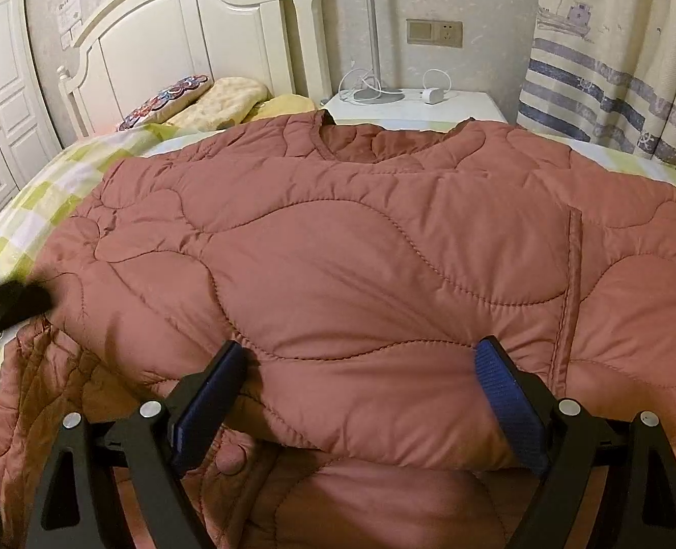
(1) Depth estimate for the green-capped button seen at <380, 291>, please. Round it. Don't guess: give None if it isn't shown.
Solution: None
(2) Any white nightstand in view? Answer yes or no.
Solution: yes
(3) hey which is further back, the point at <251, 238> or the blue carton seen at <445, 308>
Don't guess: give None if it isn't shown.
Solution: None
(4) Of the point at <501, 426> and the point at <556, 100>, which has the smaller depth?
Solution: the point at <501, 426>
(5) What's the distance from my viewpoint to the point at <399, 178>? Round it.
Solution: 0.14 meters
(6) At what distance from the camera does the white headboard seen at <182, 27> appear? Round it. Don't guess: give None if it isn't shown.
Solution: 0.81 meters
